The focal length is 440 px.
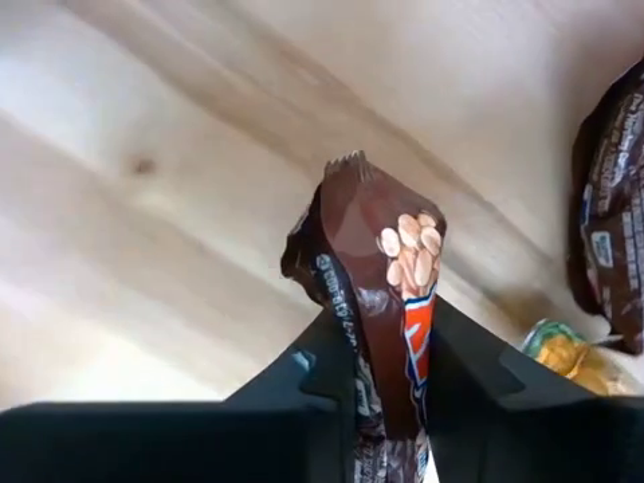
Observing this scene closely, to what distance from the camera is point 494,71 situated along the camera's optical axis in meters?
0.106

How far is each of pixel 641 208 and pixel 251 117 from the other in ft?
0.331

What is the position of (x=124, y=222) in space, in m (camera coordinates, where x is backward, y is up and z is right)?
(-0.126, 0.005, -0.055)

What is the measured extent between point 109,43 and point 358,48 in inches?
2.36

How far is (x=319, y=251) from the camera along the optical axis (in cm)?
8.3

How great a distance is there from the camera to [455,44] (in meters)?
0.104

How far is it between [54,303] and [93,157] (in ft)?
0.161

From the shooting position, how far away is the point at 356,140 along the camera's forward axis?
0.375ft

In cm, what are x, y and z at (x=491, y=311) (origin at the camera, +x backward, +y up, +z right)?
(-13.3, -2.2, 5.3)

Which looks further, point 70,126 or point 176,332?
point 176,332

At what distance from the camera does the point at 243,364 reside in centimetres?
14.4

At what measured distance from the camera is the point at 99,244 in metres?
0.128

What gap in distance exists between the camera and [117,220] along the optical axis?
0.412ft

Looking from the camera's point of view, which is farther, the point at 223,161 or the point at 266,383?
the point at 223,161

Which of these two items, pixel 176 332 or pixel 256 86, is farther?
pixel 176 332

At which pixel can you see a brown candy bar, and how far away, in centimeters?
[374,242], 7.9 centimeters

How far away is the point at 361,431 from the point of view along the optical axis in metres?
0.085

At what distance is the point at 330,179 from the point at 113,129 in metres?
0.064
